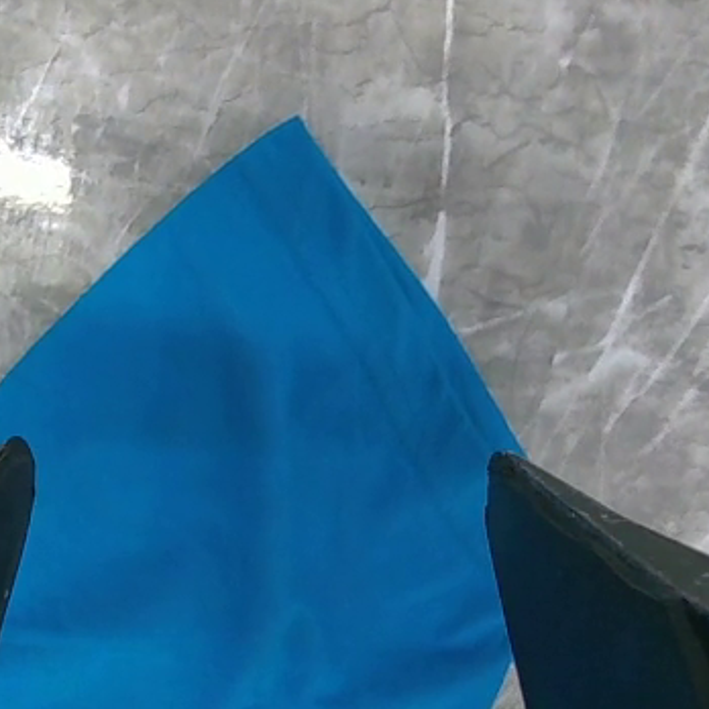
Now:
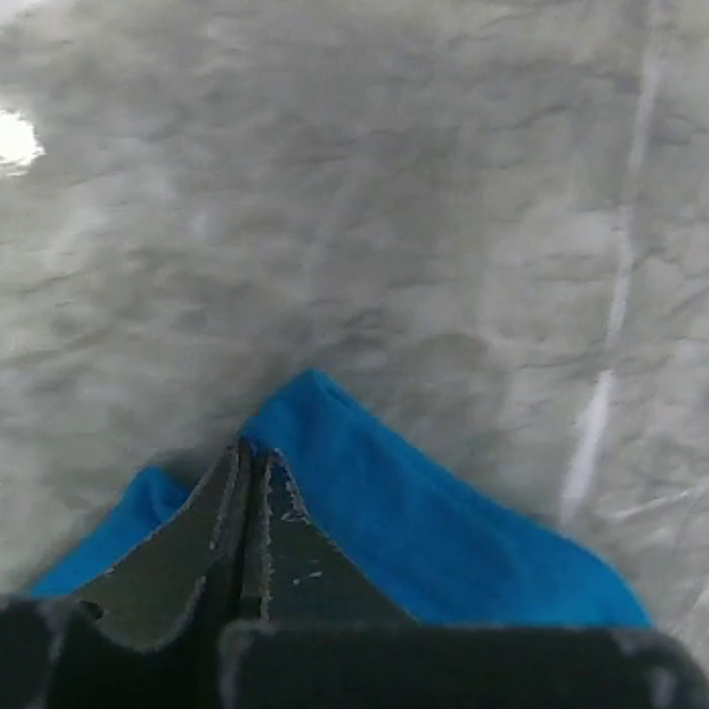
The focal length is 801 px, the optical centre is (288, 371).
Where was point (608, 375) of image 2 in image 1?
[444, 215]
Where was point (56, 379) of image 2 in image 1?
[22, 213]
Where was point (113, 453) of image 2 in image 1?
[65, 271]
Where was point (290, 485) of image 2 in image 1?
on the gripper
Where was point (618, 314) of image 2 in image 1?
[446, 166]
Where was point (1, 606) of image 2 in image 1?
on the gripper
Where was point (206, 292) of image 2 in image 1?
[129, 147]
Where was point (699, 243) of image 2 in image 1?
[505, 111]
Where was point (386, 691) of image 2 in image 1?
on the gripper
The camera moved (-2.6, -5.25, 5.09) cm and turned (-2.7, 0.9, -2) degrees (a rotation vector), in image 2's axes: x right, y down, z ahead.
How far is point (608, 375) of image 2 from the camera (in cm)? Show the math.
Match in image 1: (444, 215)
Lens distortion: small
With the camera's turn undone = (444, 215) rotated by (2.7, -0.9, 2) degrees = (439, 181)
Shift in y = 181 - 375 = -194 px
Pixels from centre = 181 - 371 = -190 px
Depth = (focal length × move down - pixels from centre × move ahead) / shift = (801 × (-5.25) - (-190) × 5.09) / (-194) = (-4205.25 - (-967.1)) / (-194) = -3238.15 / (-194) = 16.7 cm
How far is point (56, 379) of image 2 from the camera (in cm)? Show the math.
Match in image 1: (22, 213)
Lens distortion: small
With the camera's turn undone = (22, 213) rotated by (2.7, -0.9, 2) degrees = (11, 163)
Shift in y = 163 - 379 = -216 px
Pixels from centre = 163 - 371 = -208 px
Depth = (focal length × move down - pixels from centre × move ahead) / shift = (801 × (-5.25) - (-208) × 5.09) / (-216) = (-4205.25 - (-1058.72)) / (-216) = -3146.53 / (-216) = 14.6 cm
